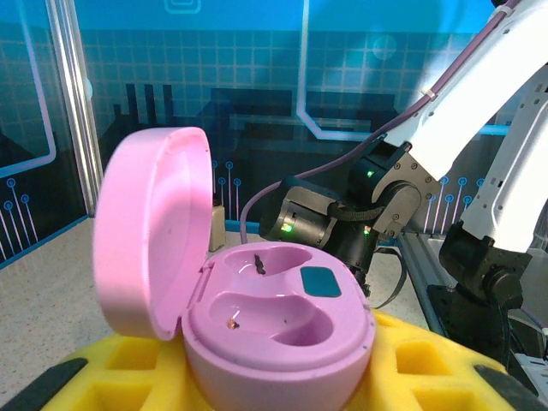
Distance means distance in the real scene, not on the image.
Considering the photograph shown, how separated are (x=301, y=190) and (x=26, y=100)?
24.68 inches

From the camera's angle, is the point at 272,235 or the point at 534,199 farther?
the point at 534,199

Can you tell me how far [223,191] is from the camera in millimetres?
782

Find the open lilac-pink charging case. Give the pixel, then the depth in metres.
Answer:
(283, 316), 0.071 metres

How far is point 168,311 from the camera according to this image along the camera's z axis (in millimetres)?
66

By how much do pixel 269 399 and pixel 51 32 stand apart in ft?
2.832

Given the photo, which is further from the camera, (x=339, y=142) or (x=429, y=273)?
(x=339, y=142)

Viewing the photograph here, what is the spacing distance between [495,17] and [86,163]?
80.9 cm

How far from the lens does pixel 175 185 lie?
83 mm

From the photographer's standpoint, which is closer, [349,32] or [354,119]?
[349,32]

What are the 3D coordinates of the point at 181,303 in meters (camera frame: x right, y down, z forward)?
(-0.020, 0.021, 0.072)

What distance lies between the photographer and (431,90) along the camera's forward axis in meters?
0.326

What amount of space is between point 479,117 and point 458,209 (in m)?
0.445

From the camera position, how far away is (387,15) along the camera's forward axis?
60.4cm

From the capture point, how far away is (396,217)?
31.7cm

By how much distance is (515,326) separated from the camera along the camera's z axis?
465 millimetres

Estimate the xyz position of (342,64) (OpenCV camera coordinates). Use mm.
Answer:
(134, -273, 645)

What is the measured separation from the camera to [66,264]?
593mm
